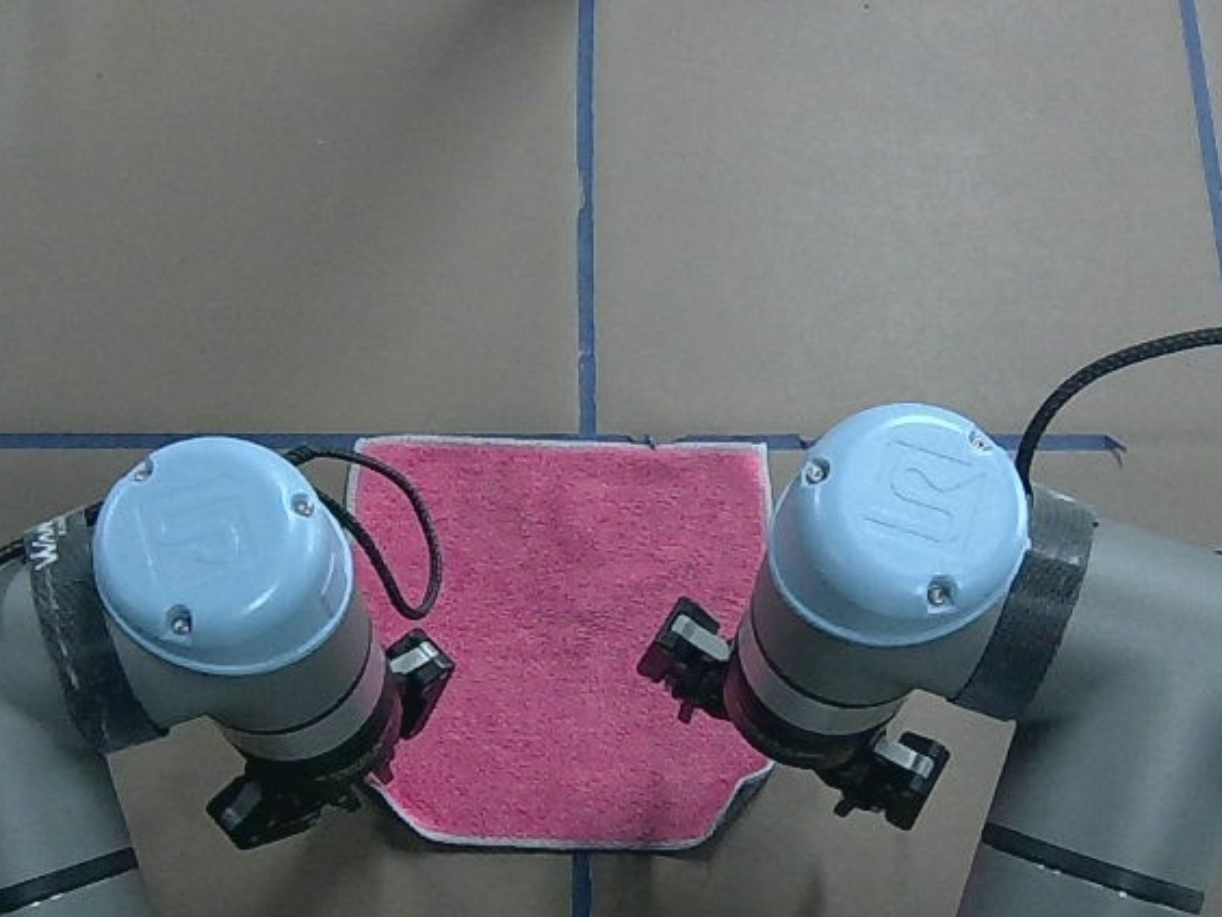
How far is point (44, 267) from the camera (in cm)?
93.6
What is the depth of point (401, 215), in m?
0.951
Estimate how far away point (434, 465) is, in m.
0.888
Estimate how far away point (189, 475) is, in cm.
48.9
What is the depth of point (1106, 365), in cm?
91.2
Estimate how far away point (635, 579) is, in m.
0.862
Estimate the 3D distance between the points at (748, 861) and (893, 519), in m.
0.379
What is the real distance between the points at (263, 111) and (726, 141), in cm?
30.0
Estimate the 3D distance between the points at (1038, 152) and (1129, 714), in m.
0.600
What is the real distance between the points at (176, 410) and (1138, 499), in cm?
57.1
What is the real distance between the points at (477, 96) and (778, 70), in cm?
19.8
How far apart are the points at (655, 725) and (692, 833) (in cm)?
6.2
